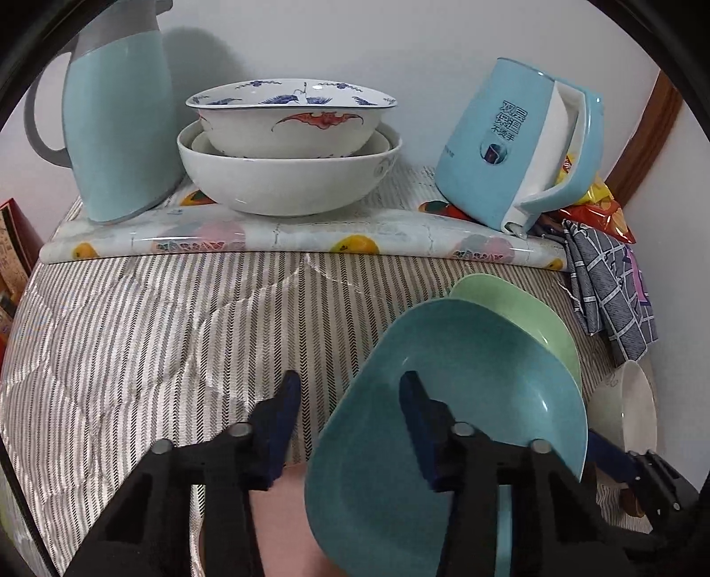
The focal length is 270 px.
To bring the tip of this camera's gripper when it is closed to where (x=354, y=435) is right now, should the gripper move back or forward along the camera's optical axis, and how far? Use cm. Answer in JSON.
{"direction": "back", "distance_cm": 2.7}

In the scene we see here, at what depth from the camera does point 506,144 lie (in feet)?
0.656

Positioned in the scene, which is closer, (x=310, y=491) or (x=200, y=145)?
(x=310, y=491)

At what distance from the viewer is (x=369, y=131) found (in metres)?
0.179

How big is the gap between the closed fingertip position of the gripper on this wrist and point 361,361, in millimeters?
42

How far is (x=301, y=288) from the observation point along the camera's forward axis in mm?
191

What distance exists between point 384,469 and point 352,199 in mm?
178

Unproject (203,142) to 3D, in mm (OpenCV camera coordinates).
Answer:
(-121, -136, 170)

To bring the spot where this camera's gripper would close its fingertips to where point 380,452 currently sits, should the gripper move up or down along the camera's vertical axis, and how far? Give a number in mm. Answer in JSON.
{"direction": "down", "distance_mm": 27}

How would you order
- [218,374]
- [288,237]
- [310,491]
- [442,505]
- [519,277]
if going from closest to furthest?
[310,491], [442,505], [218,374], [288,237], [519,277]

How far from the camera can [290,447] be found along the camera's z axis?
136 millimetres

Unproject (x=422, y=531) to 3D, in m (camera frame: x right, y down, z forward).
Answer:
(0.032, 0.100, 0.089)

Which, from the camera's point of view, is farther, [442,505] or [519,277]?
[519,277]

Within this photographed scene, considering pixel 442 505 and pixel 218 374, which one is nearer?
pixel 442 505

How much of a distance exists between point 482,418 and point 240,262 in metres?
0.191

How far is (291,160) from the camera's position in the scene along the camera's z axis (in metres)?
0.136

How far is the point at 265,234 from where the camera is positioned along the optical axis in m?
0.188

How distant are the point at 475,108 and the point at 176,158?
0.319m

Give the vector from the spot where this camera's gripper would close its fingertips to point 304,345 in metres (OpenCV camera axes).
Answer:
(-0.029, -0.012, 0.039)

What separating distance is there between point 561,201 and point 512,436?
0.206 m

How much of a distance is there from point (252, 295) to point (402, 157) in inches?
11.61

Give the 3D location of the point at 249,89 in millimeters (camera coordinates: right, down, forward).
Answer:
(-107, -231, 203)

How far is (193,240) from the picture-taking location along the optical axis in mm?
175

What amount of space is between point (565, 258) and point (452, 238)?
0.583 feet

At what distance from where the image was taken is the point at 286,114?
0.423ft

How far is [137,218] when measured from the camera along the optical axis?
0.185 metres

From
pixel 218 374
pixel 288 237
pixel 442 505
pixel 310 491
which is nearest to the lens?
pixel 310 491
